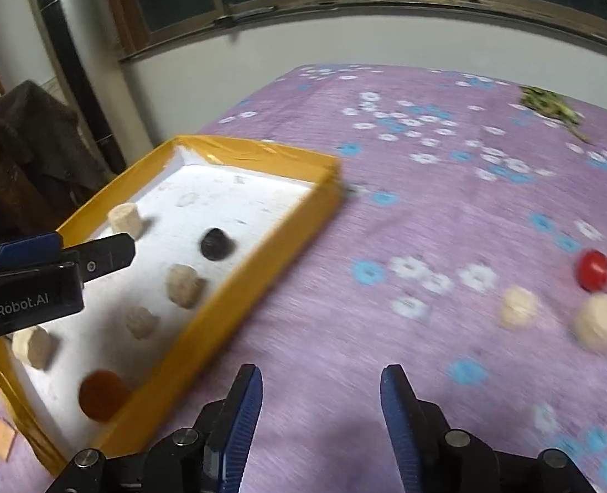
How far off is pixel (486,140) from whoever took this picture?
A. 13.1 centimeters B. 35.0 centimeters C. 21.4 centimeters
B.
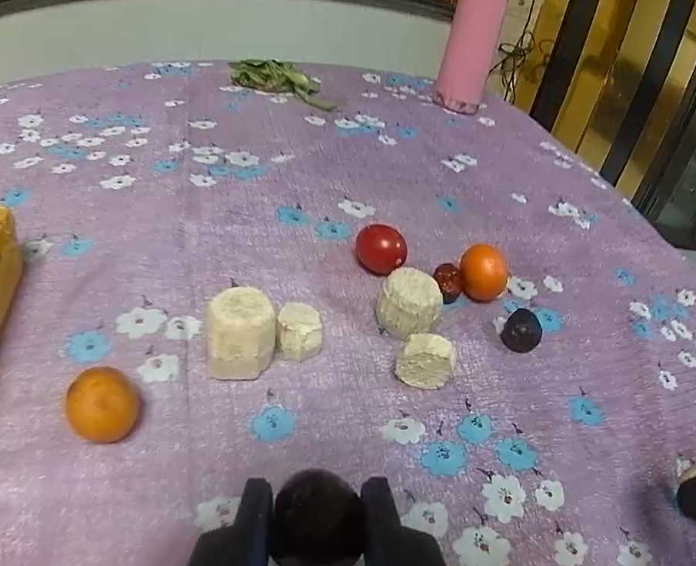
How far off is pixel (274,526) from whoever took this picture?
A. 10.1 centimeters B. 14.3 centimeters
A.
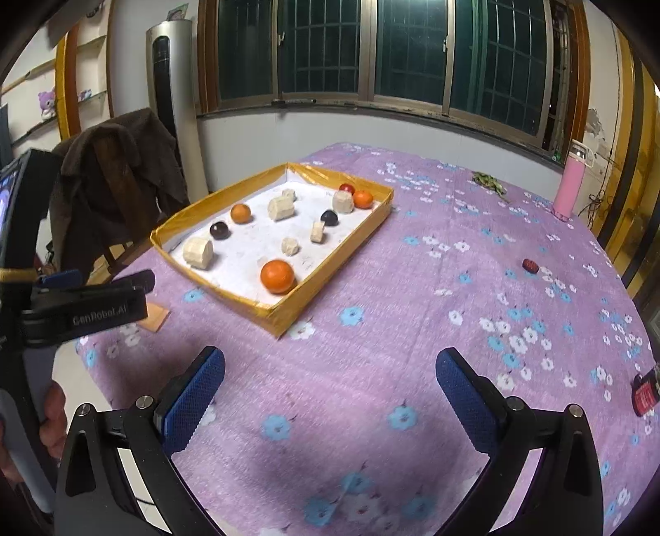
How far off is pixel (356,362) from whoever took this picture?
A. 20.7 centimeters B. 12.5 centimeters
A.
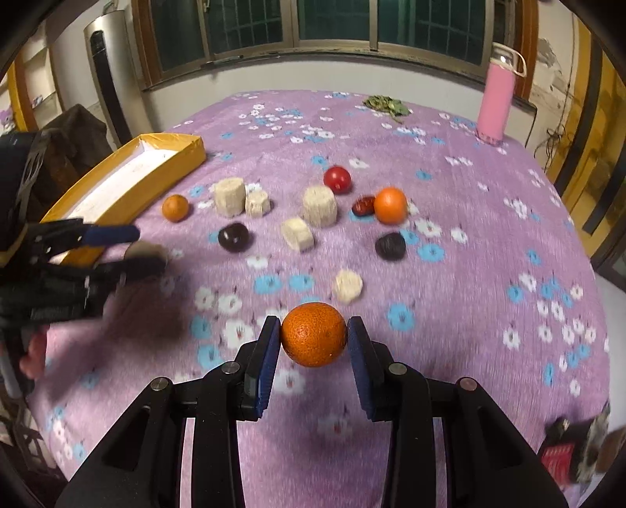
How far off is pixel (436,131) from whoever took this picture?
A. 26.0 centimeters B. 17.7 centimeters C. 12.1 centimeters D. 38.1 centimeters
D.
